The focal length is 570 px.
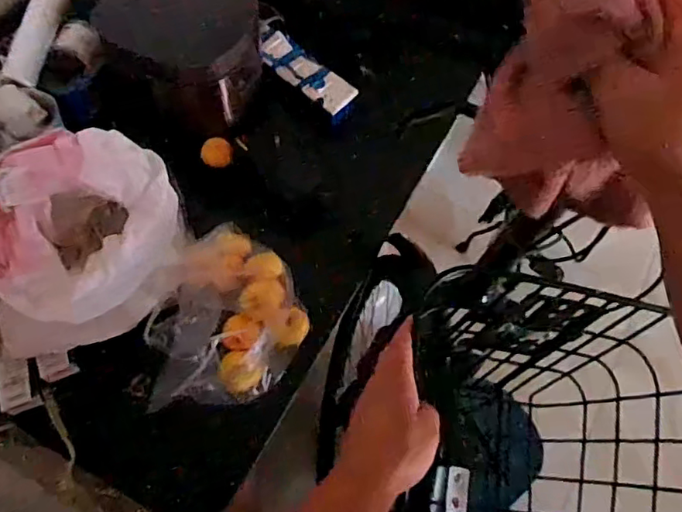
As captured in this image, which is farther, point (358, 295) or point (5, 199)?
point (358, 295)

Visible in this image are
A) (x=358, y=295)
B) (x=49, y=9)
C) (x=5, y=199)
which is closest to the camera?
(x=5, y=199)

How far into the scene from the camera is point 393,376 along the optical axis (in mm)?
462

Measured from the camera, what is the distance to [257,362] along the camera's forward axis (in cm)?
96.5

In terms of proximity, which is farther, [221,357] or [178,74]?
[178,74]

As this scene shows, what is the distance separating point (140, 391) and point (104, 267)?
0.907 ft

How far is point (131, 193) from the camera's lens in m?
0.90

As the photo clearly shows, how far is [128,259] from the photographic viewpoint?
2.874 ft

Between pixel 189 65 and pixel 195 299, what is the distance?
1.930ft

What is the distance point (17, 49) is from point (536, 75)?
1.19m

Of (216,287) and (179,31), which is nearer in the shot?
(216,287)

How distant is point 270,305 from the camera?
103.1cm

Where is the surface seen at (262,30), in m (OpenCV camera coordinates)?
(-0.181, -0.514, 1.298)

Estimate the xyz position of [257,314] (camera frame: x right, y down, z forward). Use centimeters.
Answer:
(-15.0, 10.4, 102.5)

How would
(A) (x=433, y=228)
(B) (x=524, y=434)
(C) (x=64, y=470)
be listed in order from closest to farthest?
(B) (x=524, y=434) < (C) (x=64, y=470) < (A) (x=433, y=228)

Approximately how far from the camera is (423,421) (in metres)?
0.44

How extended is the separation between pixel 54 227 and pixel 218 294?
289mm

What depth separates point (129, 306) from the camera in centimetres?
106.3

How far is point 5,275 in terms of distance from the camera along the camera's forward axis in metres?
0.84

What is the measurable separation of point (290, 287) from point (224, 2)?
68.0cm

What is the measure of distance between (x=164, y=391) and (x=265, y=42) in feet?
2.61

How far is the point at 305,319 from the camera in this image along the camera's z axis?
3.437 ft

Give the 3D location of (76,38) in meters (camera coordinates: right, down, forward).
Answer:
(-0.558, -0.458, 1.195)
